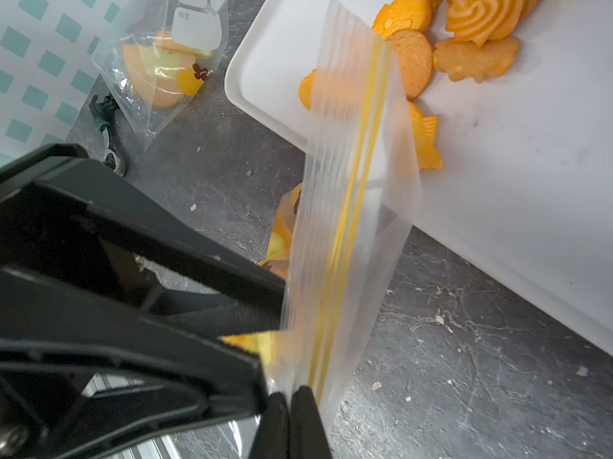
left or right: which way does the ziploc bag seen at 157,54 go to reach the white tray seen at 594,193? right
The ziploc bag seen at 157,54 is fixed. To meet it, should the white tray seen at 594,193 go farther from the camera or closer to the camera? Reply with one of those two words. farther
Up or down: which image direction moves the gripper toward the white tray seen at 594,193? up
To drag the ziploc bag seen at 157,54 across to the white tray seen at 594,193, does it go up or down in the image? down
